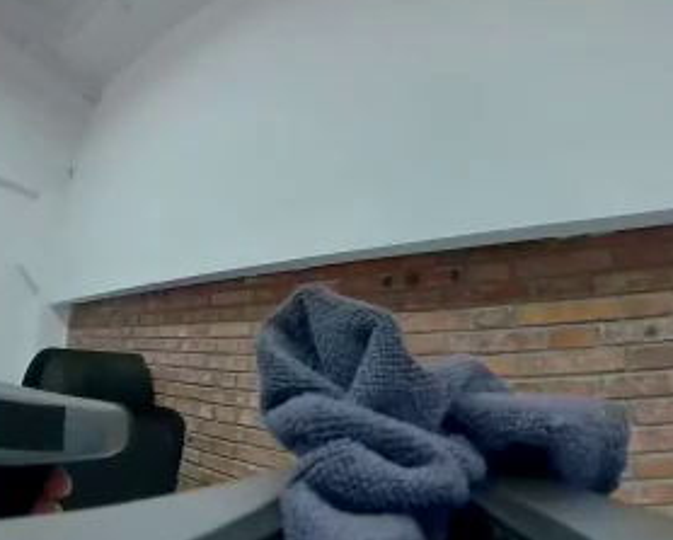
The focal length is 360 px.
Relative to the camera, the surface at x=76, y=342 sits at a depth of 2.15 m.
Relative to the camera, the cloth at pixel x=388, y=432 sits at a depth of 0.08 m.
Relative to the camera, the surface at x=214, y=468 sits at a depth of 1.21 m.
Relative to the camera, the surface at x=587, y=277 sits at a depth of 0.71 m.
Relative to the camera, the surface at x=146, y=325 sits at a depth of 1.66 m.
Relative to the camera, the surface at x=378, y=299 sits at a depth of 1.01 m.
